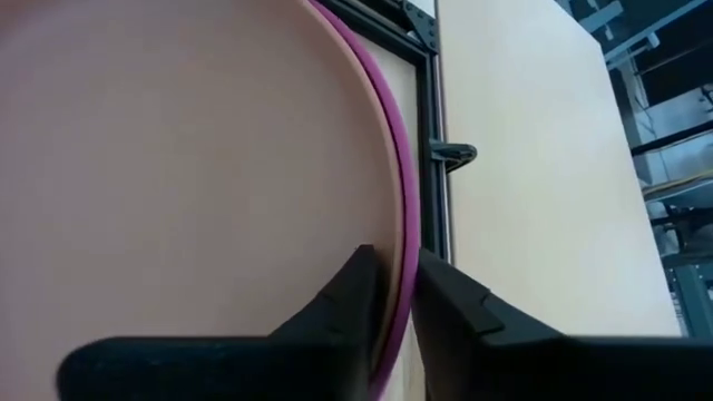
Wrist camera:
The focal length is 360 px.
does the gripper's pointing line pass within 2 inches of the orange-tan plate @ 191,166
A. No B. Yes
A.

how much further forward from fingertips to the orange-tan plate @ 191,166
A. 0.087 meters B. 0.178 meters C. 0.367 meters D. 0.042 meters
D.

